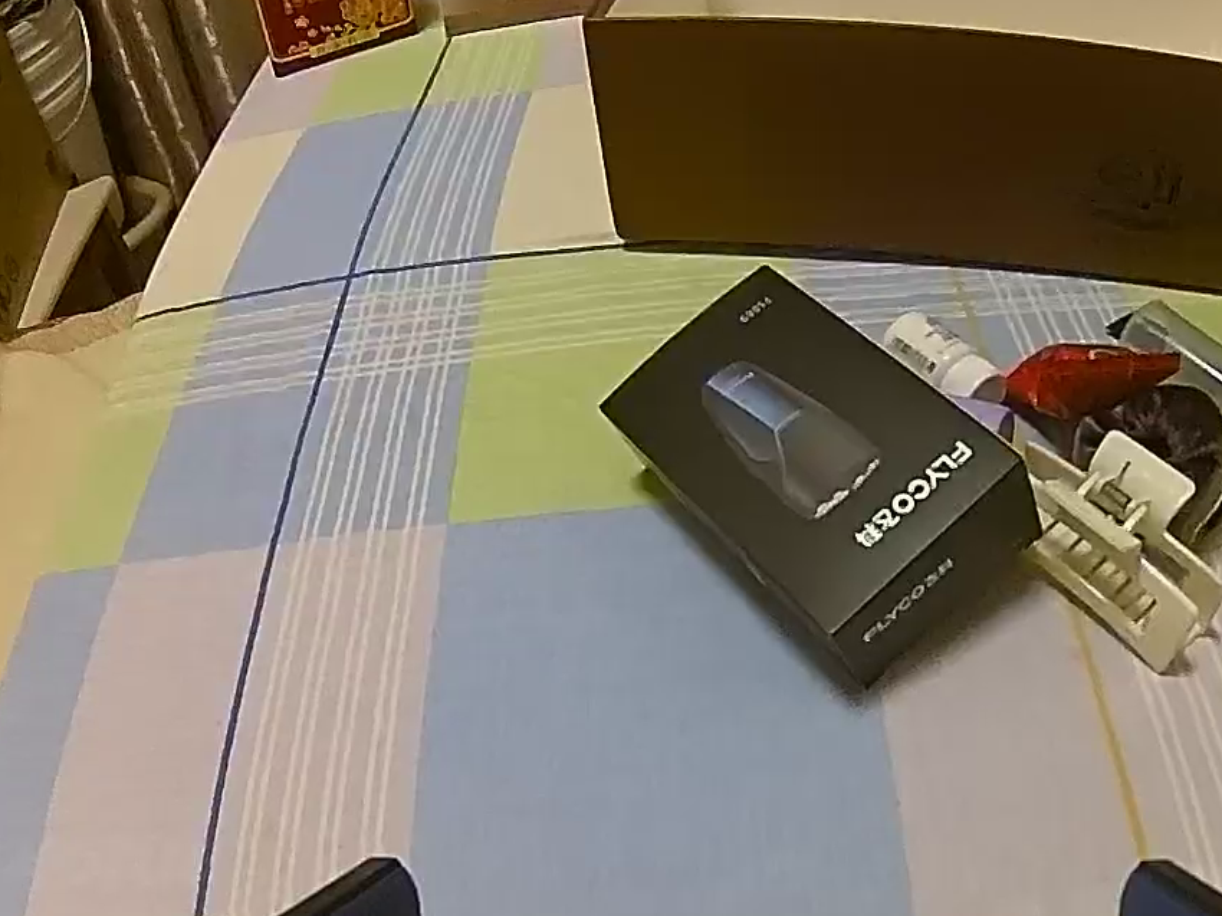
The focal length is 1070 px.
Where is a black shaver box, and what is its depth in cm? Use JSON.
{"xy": [867, 501], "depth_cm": 31.6}
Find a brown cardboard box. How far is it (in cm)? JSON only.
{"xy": [1035, 74], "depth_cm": 38.3}
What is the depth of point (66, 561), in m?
0.388
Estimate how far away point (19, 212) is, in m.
1.065
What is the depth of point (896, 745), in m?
0.328
